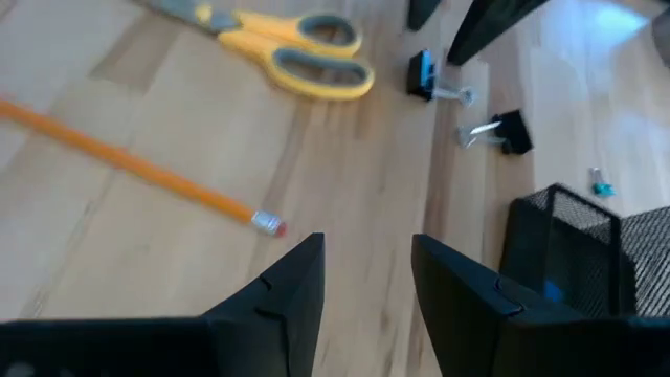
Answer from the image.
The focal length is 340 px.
camera proximity the spot at pixel 179,48 vs the pencil @ 137,162: pencil @ 137,162
sensor-to-spot at pixel 116,97 distance (mm): 188
true distance the spot at pixel 470,224 to the pencil @ 137,162 (mm): 203
depth to the spot at pixel 146,156 (mm): 182
the spot at pixel 470,224 range from camera (mm): 226
Euclidean distance the spot at pixel 471,222 to the spot at pixel 179,48 (mm): 218
